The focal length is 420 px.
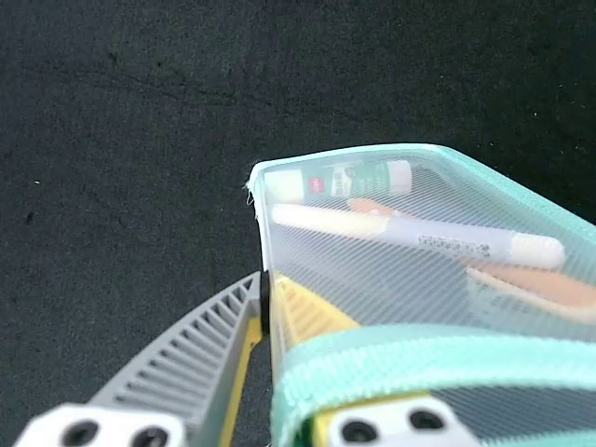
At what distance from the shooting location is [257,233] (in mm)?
266

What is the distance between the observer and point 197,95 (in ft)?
0.876

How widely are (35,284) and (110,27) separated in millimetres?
171

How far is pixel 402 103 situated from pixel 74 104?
206 mm

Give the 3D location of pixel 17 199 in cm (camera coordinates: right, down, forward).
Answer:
(-17.5, -1.2, 27.5)

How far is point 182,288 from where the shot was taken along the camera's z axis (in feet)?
0.889

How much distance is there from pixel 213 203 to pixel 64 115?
111 millimetres

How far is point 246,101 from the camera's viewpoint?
0.266 m

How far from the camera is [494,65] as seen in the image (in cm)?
25.8

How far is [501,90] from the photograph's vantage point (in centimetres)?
25.9

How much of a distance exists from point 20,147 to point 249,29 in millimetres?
165

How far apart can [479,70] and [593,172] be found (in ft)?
0.307

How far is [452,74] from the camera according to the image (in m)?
0.260

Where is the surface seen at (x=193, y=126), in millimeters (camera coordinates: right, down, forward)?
(-60, -58, 268)

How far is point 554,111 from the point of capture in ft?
0.846

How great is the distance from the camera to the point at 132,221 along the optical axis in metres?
0.271

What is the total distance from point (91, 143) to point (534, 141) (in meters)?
0.275

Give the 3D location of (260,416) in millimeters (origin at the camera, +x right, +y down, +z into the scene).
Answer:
(-17, 124, 266)
